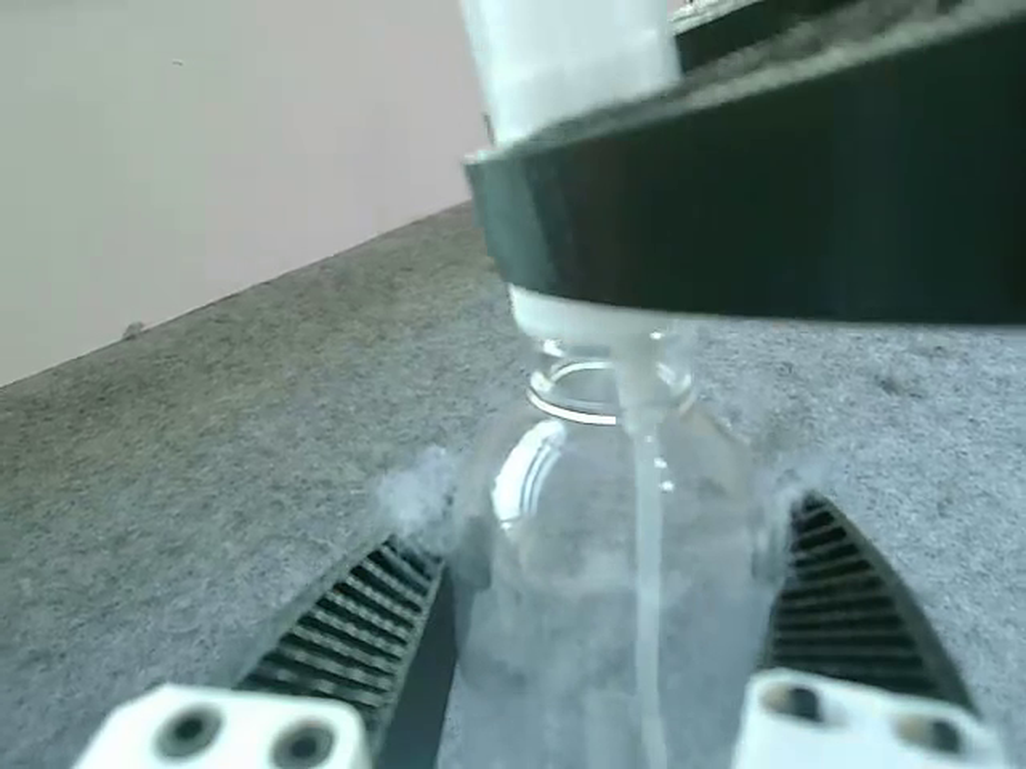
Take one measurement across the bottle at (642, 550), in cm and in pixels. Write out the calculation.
Real size ≈ 4.8 cm
Edge pixels: (456, 550), (783, 550)
Size in the image = 783 - 456 = 327 px
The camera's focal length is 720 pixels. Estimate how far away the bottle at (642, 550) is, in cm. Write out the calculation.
Depth = focal length · real size / size in the image = 720 · 4.8 / 327 = 10.6 cm
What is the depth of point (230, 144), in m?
0.473
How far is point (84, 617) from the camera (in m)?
0.280
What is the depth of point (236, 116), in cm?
47.0
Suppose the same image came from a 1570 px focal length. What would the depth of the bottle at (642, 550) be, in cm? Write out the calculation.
Depth = focal length · real size / size in the image = 1570 · 4.8 / 327 = 23.0 cm
